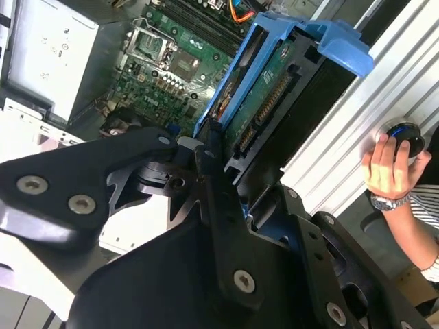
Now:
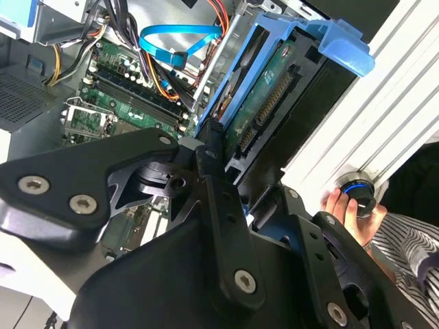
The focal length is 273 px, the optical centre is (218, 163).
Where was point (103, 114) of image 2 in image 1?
[165, 41]
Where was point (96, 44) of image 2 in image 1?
out of view
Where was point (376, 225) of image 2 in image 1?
[419, 173]
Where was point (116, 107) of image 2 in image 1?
[177, 35]
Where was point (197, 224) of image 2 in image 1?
on the gripper
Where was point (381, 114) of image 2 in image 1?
[435, 53]
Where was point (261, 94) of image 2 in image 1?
moved
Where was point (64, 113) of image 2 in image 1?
[129, 34]
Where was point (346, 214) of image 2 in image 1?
[394, 154]
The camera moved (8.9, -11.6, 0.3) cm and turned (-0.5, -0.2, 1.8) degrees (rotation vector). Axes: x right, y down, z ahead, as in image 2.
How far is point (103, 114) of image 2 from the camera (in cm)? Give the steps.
Match in image 1: (165, 41)
Lens distortion: small
Without the rotation = (165, 41) rotated by (0.5, 0.2, -1.8) degrees = (162, 40)
Disparity in y = 40 - 114 = -74 px
Pixels from centre = 40 - 163 = -123 px
Depth = (focal length * move down - pixels from centre * move ahead) / disparity = (273 * (-11.6) - (-123) * 0.3) / (-74) = (-3166.8 - (-36.9)) / (-74) = -3129.9 / (-74) = 42.3 cm
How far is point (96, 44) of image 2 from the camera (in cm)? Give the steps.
Match in image 1: out of view, so can't triangulate
Depth by eye ~ 36.9 cm
